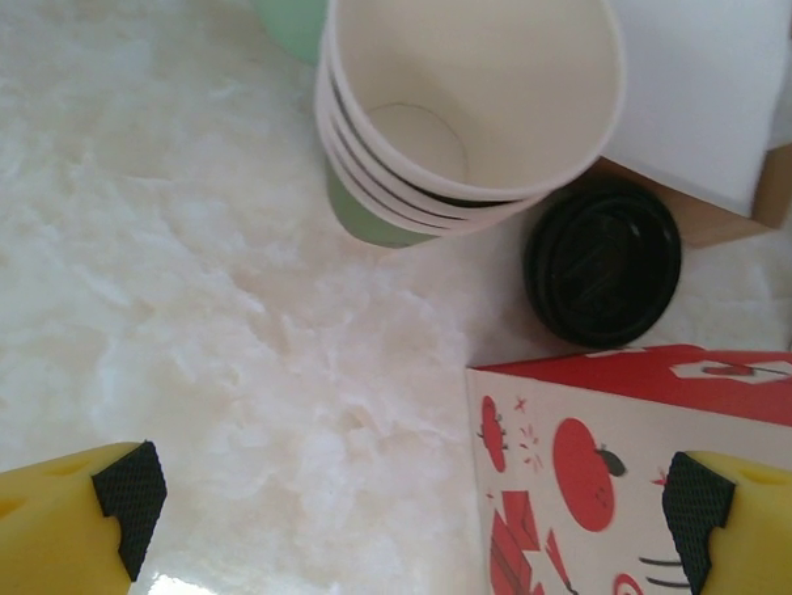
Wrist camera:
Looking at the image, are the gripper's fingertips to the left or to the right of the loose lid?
left

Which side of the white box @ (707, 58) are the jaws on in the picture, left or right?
left

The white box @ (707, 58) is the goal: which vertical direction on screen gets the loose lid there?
up

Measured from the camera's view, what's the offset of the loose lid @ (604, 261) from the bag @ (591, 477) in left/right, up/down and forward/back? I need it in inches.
1.9 to the right, 3.2 up and 4.6 forward

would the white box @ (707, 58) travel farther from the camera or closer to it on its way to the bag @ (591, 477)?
closer

